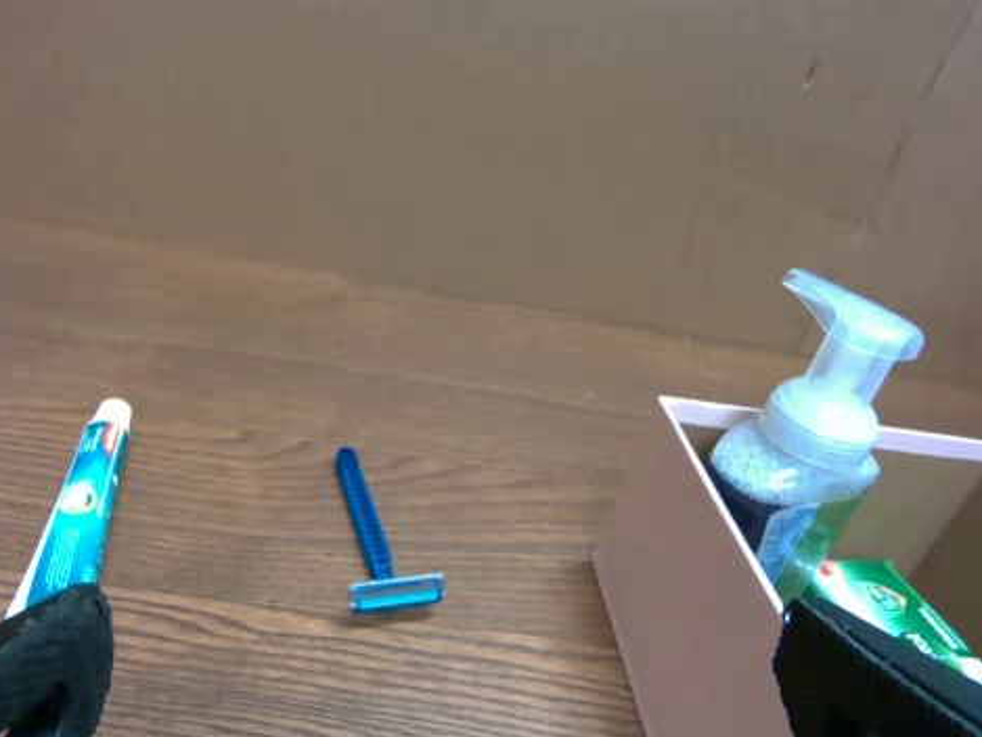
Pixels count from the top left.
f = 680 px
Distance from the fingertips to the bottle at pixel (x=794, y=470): 9in.
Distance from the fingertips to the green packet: 13in.
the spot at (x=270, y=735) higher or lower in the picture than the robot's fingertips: Lower.
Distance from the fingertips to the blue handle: 10in.
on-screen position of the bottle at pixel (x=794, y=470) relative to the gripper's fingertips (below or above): Above.
